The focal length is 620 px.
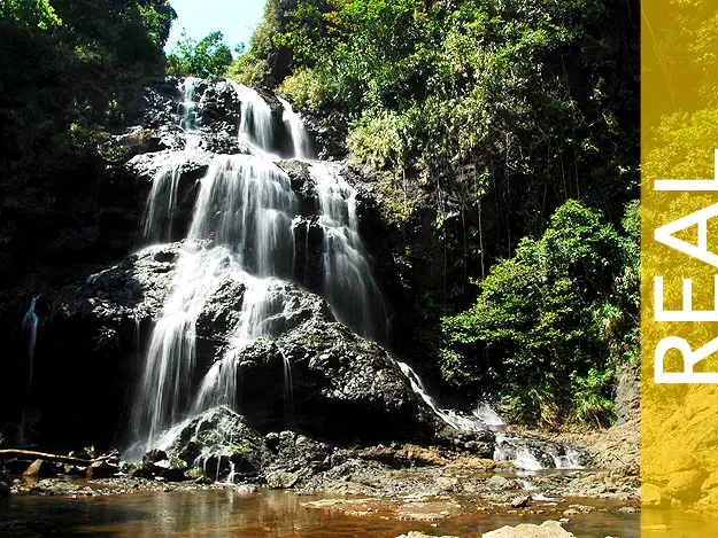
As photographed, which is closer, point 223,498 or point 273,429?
point 223,498

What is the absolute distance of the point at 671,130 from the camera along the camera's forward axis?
14.4 m

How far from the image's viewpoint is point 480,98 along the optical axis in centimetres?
1708

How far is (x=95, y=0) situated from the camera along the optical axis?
2170cm

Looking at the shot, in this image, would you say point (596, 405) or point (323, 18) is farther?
point (323, 18)

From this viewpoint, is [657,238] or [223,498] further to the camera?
[657,238]

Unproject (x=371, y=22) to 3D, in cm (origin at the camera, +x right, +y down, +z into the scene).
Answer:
(42, -823, 2072)

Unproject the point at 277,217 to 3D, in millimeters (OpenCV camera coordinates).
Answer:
(-1972, -1249, 15032)

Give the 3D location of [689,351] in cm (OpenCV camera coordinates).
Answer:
(570, 143, 1066)

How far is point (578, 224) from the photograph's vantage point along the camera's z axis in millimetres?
14225

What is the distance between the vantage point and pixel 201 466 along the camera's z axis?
9.37 meters

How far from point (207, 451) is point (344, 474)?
7.36 feet

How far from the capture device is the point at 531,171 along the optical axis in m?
16.3

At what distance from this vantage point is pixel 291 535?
541 centimetres

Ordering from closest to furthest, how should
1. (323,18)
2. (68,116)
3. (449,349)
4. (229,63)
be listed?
1. (449,349)
2. (68,116)
3. (323,18)
4. (229,63)

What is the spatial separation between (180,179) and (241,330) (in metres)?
5.13

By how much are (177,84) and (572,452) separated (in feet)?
54.2

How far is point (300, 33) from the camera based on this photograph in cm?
2424

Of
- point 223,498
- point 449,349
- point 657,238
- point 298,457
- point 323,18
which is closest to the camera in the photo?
point 223,498

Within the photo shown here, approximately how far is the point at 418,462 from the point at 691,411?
4049 mm

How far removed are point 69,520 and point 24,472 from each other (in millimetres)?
3653

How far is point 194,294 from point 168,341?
137 cm

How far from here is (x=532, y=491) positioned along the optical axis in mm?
7709
